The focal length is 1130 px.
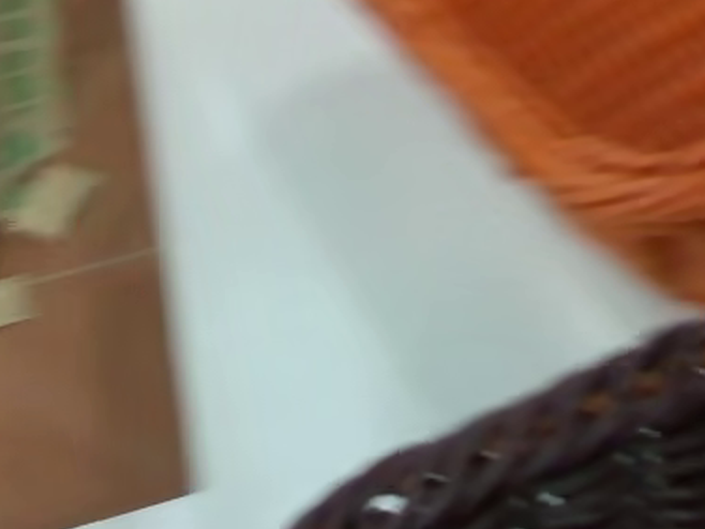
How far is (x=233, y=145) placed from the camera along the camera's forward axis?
0.390m

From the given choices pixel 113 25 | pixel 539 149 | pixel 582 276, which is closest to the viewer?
pixel 539 149

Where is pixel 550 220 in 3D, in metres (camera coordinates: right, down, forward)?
(0.059, -0.013, 0.339)

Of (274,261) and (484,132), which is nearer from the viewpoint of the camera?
(484,132)

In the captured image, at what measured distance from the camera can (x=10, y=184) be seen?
1289mm

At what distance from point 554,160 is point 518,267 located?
0.310 feet

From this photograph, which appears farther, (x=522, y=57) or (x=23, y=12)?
(x=23, y=12)

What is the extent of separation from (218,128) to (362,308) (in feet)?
0.322

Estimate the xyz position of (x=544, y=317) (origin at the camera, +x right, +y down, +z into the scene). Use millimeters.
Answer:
(54, 15, 318)

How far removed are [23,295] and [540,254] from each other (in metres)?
0.925

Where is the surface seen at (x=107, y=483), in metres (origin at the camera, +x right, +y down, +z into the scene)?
(-0.215, 0.192, 1.003)

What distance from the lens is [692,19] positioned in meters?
0.368

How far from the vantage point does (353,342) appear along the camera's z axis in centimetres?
32.9

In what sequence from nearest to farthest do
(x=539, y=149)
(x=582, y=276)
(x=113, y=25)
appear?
1. (x=539, y=149)
2. (x=582, y=276)
3. (x=113, y=25)

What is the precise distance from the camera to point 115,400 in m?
1.059

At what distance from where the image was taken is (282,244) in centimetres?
35.8

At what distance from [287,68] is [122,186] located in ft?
2.863

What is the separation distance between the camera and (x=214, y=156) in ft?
1.276

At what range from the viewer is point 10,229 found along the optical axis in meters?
1.245

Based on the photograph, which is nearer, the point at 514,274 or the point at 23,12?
the point at 514,274

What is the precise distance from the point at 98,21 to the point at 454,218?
1.176 m

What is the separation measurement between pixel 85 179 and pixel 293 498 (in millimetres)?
1017

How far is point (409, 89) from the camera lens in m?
0.387
